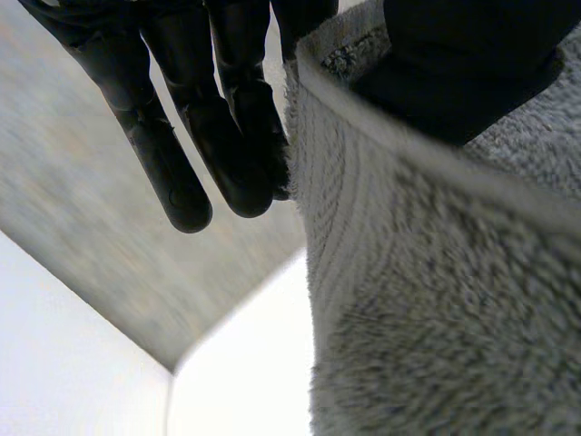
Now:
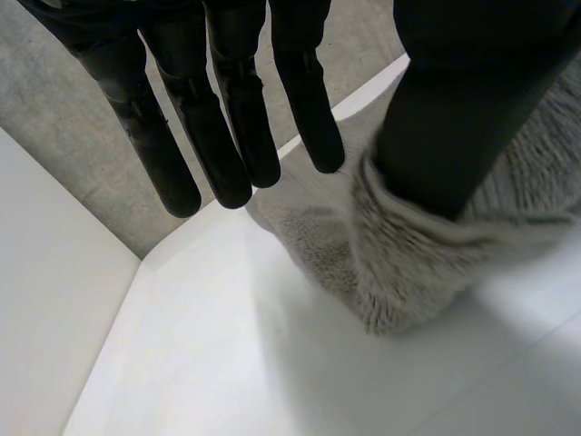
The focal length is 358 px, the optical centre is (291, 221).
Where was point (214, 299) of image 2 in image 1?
out of view
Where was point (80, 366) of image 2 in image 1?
out of view
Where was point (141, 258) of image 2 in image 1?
[171, 371]
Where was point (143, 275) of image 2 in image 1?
[182, 396]
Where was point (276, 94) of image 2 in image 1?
[287, 214]
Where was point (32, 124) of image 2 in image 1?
[73, 263]
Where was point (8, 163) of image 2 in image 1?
[59, 308]
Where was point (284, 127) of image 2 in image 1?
[295, 241]
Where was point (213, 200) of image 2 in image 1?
[237, 312]
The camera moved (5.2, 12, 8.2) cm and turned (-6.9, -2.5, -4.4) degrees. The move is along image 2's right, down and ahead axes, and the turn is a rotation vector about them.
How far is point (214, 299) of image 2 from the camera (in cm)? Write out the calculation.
Same point in image 1: out of view, so can't triangulate
Depth by eye ≈ 30.7 cm
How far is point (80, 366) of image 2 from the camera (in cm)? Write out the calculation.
Same point in image 1: out of view, so can't triangulate
Depth by eye ≈ 36.7 cm
